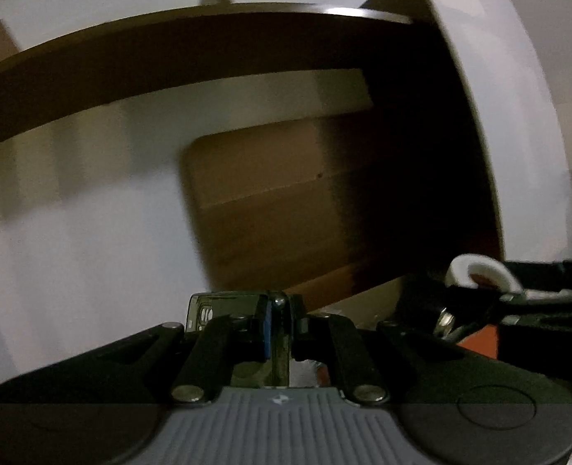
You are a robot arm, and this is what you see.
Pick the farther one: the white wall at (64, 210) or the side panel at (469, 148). the side panel
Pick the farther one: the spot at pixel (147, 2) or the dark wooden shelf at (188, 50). the spot at pixel (147, 2)
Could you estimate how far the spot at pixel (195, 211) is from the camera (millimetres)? 346 mm
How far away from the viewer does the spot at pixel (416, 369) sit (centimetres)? 6.6 cm
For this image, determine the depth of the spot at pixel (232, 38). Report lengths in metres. 0.263 m
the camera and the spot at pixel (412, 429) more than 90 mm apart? no
